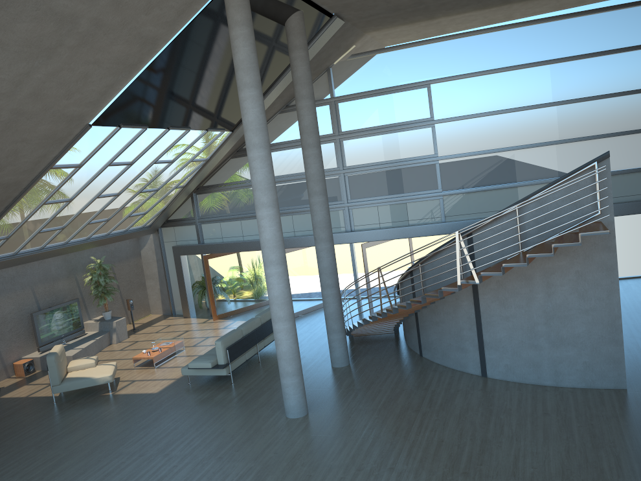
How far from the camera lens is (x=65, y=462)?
29.2 feet

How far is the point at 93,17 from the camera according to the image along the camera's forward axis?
7.47 meters

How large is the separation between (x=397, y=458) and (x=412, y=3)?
9.03 meters

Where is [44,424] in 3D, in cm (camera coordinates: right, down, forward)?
(-510, 340, 1058)

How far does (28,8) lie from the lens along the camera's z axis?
6.65 m

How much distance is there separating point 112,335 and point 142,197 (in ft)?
13.4

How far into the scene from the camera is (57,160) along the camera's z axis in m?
10.2

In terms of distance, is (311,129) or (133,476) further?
(311,129)

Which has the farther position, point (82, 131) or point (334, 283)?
point (334, 283)

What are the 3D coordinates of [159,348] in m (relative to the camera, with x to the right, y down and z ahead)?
(-3.79, 2.54, 13.49)

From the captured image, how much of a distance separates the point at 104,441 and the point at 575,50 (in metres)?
12.8

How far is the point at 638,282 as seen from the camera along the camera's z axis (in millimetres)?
14874

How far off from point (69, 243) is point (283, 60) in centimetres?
713

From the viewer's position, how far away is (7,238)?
11929 mm

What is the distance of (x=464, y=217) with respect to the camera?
14319 mm

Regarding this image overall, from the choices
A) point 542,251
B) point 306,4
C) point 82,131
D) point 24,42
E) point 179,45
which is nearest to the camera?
point 24,42

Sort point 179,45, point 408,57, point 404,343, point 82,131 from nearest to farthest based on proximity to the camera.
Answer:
point 179,45 < point 82,131 < point 404,343 < point 408,57

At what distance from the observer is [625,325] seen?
11.8m

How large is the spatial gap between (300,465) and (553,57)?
10.8 metres

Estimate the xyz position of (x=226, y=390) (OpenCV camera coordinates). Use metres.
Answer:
(-1.81, 2.90, 11.08)

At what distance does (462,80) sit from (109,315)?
11.4m

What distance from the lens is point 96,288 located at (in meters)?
15.9

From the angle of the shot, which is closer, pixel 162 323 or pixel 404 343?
pixel 404 343
